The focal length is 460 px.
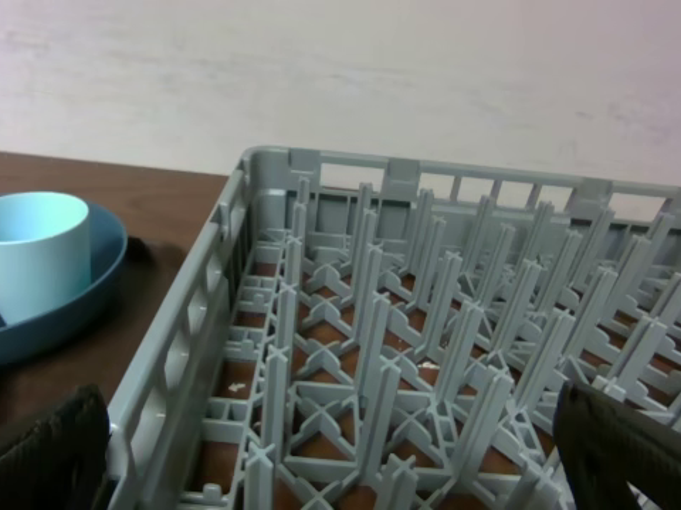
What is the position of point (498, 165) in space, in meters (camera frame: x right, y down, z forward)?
(0.203, -0.116, 0.601)

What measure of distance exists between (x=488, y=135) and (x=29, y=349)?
529 millimetres

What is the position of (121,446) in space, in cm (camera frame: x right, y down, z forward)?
(-7.9, 7.0, 16.3)

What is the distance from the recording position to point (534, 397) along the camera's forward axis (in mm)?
299

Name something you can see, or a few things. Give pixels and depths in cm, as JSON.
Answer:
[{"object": "blue cup", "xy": [24, 252], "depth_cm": 27.0}]

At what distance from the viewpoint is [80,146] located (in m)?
0.599

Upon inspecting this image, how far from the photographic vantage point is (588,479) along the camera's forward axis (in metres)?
0.086

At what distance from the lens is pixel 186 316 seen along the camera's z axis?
0.237 meters

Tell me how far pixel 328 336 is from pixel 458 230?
0.543 ft

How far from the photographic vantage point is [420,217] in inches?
16.97

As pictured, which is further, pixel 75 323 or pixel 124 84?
pixel 124 84

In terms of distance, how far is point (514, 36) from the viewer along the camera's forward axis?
52.5 cm

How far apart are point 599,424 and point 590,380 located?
29.2 cm

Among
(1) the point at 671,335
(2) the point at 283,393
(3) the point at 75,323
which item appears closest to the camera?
(2) the point at 283,393

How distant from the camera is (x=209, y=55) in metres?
0.540

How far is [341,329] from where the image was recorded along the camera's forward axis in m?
0.358

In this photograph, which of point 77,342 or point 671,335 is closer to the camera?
point 77,342

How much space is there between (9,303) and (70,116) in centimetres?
38.2
